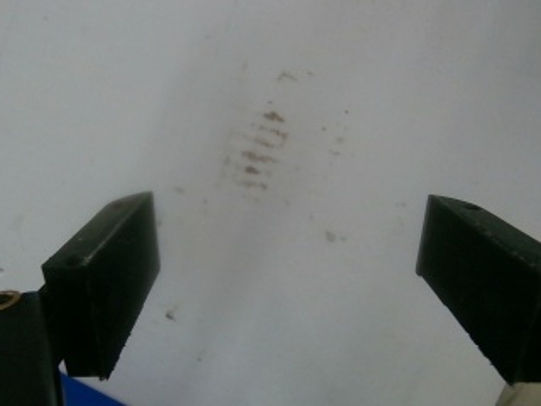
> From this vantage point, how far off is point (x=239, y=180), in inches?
11.5 inches
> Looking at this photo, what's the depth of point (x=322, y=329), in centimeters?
28.9 centimeters
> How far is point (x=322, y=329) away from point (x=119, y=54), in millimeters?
276 millimeters
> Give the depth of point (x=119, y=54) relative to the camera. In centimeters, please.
29.6 centimeters
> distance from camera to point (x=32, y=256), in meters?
0.302 meters
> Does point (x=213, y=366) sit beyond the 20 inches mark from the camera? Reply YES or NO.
NO
